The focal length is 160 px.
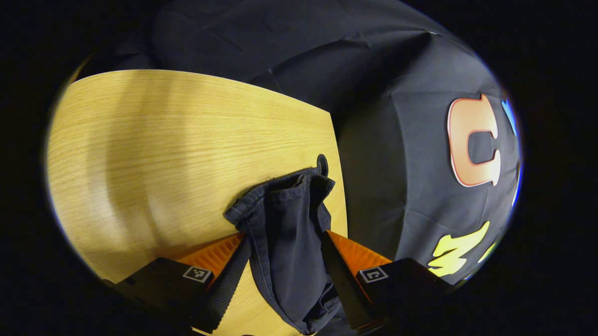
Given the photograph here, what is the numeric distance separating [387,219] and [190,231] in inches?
19.59

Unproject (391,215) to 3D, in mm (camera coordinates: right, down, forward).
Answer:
(281, 160, 404)

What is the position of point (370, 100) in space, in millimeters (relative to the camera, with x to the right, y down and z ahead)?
(210, -222, 394)

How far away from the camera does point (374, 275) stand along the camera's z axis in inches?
2.24

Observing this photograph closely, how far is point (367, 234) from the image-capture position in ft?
1.514

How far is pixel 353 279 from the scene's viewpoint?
6.2 centimetres

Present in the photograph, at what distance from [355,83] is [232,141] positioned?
1.486 feet

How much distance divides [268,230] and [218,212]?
0.194 feet

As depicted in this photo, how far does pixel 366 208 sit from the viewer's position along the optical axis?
44.4 cm

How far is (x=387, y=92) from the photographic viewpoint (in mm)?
359

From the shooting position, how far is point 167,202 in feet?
0.251

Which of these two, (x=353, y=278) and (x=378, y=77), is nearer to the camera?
(x=353, y=278)

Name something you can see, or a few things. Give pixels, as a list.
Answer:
- bunched cuffs [288,237]

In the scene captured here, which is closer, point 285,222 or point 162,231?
point 162,231

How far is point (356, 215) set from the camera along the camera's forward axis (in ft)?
1.523

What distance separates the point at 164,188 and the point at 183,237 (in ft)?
0.139

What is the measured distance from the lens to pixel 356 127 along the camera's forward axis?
1.404ft

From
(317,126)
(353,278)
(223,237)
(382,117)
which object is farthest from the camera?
(382,117)
